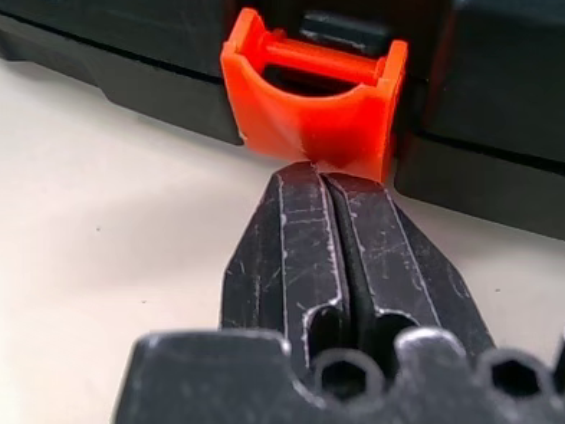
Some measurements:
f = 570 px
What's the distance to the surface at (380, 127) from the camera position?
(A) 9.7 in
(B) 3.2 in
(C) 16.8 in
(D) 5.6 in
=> B
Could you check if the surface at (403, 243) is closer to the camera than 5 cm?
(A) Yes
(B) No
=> B
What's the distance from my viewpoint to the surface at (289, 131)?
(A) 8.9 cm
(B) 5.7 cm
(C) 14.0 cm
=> A
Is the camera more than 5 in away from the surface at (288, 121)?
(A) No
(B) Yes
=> A
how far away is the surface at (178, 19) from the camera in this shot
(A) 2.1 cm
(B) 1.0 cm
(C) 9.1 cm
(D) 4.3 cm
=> C
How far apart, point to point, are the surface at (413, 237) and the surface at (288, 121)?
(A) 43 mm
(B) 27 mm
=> B
